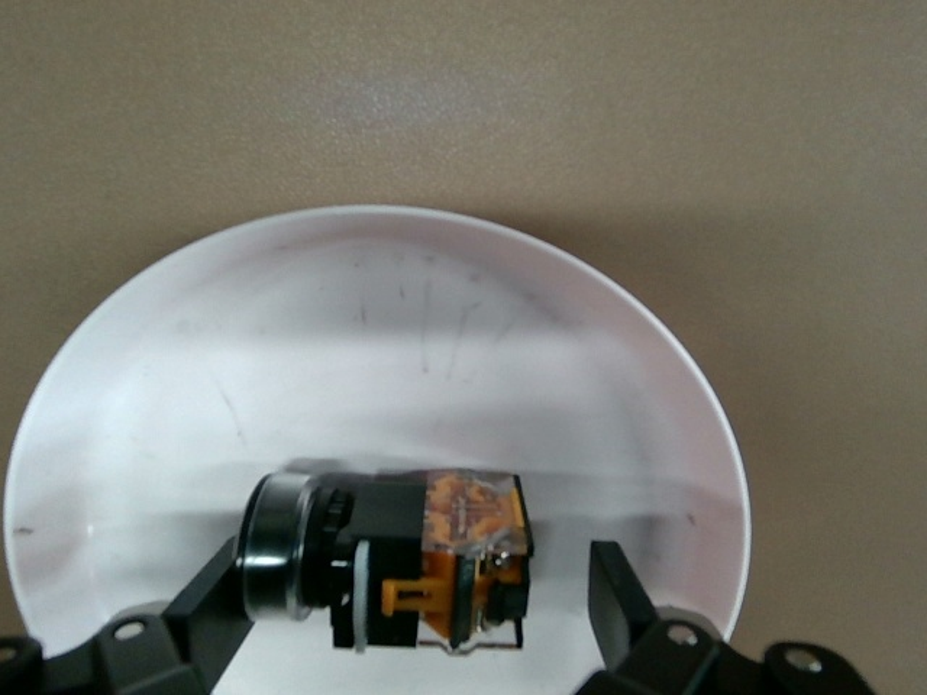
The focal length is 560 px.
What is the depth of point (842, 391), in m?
0.15
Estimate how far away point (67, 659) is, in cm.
10.4
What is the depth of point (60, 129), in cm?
13.0
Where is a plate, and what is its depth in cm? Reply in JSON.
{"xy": [362, 336], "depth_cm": 14.2}
